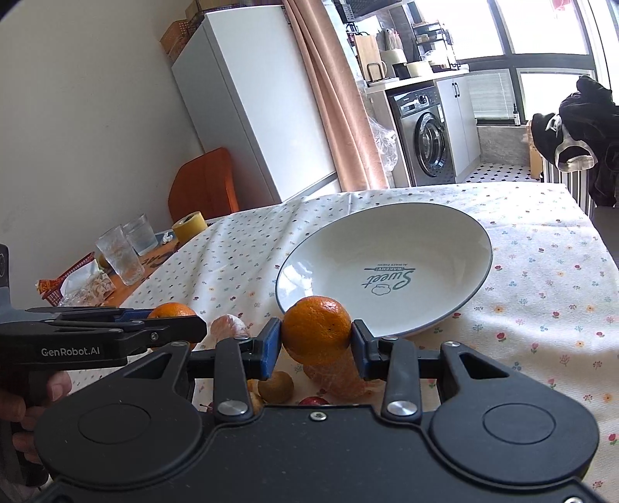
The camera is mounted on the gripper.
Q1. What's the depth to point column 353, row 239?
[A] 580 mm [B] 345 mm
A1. B

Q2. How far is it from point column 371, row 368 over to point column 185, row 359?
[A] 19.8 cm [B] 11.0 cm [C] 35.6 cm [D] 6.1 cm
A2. D

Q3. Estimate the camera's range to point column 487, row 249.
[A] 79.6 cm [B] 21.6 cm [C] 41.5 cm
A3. B

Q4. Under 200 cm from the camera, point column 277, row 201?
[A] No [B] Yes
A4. B

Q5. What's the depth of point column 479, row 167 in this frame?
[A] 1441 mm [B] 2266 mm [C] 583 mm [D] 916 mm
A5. B

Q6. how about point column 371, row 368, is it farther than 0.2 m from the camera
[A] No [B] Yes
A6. A

